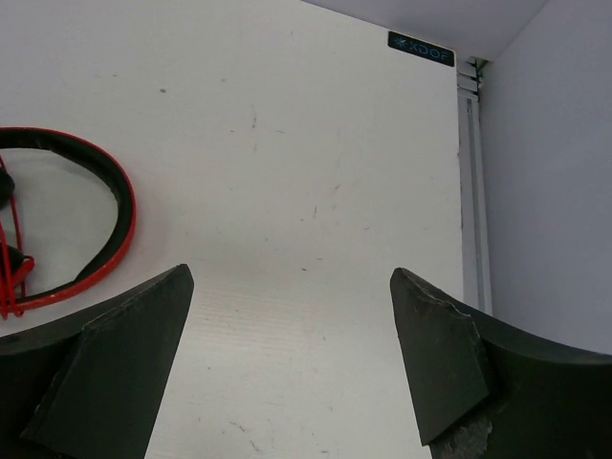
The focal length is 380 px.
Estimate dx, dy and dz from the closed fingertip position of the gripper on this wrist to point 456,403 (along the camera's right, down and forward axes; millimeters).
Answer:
(42, 24, -60)

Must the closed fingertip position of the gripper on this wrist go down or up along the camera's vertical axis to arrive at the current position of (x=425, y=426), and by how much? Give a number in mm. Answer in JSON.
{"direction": "down", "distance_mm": 40}

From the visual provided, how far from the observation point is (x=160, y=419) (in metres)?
0.326

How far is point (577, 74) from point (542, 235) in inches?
7.56

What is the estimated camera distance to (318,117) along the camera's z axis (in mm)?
475

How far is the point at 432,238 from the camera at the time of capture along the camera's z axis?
45.3cm

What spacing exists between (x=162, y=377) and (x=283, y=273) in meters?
0.274

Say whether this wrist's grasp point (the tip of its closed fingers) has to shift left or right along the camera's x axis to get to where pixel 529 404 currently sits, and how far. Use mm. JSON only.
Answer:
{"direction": "right", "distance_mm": 44}

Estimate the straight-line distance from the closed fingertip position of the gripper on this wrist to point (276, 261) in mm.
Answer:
251

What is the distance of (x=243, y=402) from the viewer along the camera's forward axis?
0.346 metres

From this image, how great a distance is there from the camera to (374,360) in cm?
38.6

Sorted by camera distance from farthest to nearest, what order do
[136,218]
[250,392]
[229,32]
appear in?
[229,32]
[136,218]
[250,392]

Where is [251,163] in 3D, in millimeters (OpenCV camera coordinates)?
(-64, -82, 431)

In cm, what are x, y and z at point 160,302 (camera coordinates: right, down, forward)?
(-4.7, 2.2, 12.0)

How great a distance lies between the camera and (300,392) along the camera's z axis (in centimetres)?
36.0

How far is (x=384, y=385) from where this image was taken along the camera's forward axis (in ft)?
1.246

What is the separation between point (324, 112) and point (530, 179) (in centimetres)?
27.1

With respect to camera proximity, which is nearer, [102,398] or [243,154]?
[102,398]

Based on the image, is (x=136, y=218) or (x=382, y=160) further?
(x=382, y=160)

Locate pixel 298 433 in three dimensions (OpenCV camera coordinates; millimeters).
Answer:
(-7, 185, 347)

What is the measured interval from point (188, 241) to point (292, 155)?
15.8 cm

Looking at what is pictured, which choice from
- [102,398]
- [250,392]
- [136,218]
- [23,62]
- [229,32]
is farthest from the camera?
[229,32]

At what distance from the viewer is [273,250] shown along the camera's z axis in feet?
1.320

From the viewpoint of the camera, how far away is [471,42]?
0.572 metres

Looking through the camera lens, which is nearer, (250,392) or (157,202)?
(250,392)

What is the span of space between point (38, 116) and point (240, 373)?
34.3 cm

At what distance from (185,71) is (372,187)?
269 millimetres
